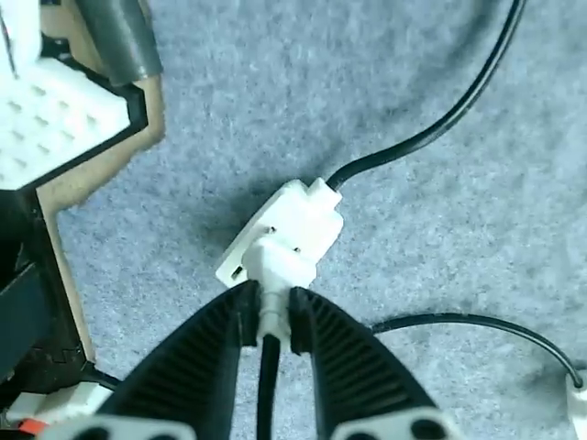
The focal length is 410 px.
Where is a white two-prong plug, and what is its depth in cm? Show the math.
Position in the image: (282, 243)
Edges: (238, 234), (315, 269)
Size in the image = sqrt((315 - 238)^2 + (269 - 234)^2) = 85 px
Actual size: about 3.1 cm
Distance from the camera = focal length * actual size / size in the image = 410 * 3.1 / 85 = 15.0 cm
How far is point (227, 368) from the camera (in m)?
0.095
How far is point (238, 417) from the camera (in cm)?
22.9
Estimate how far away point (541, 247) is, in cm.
17.3
